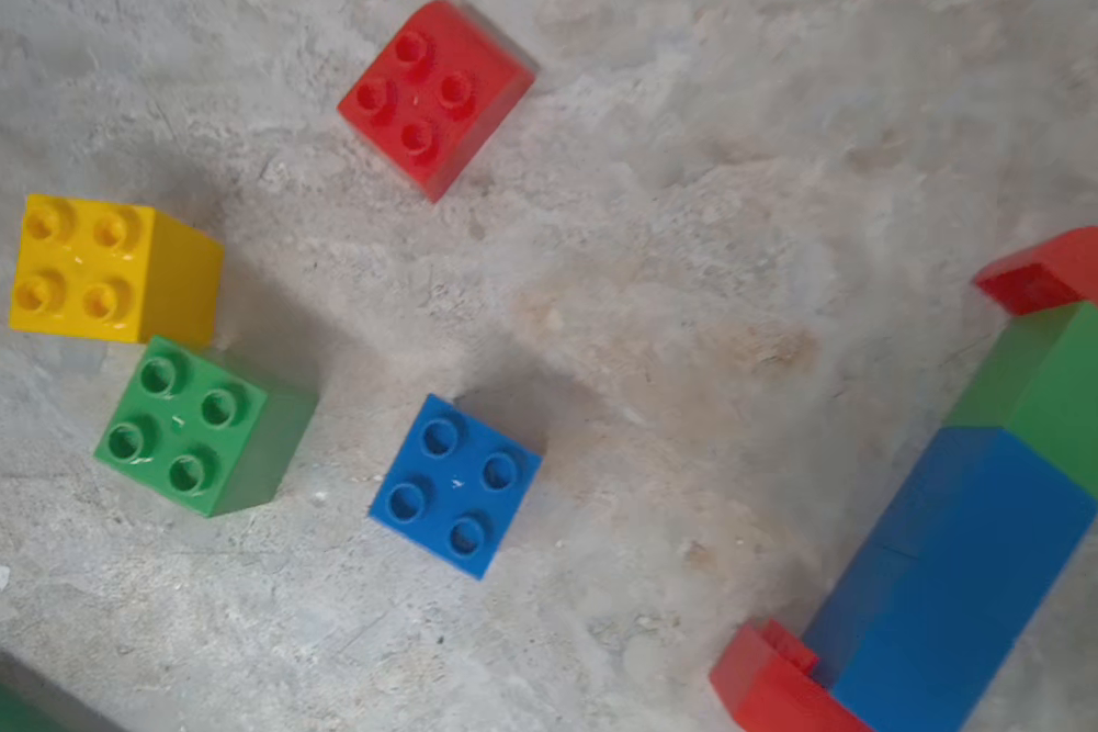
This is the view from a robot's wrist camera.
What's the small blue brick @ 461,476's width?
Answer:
It's about 31 millimeters across.
